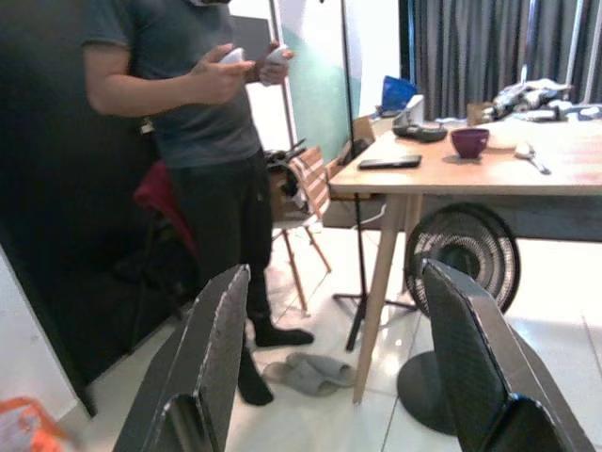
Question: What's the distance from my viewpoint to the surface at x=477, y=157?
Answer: Close to 0.926 m.

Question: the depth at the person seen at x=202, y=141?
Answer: Estimated at 0.938 m.

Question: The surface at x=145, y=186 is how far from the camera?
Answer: Approximately 1.026 m.

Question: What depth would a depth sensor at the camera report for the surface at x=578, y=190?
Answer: Looks like 0.708 m.

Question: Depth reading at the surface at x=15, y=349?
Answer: The depth is 0.943 m.

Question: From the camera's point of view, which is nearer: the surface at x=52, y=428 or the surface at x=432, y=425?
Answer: The surface at x=52, y=428 is nearer.

